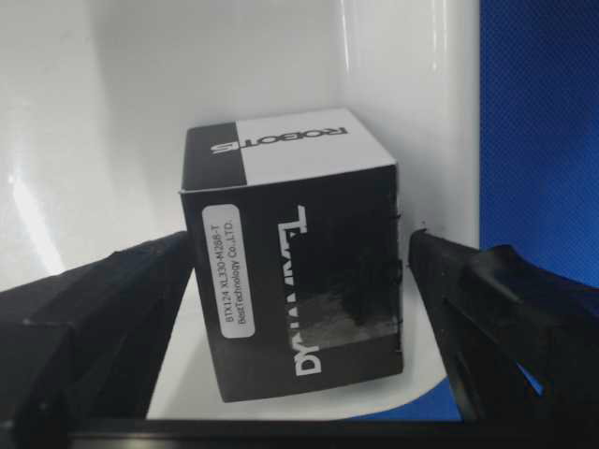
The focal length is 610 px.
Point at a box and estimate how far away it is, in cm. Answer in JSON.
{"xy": [295, 257], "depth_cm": 13.5}
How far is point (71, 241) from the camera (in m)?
0.185
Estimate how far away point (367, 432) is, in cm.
7.3
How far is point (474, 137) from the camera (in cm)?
14.9
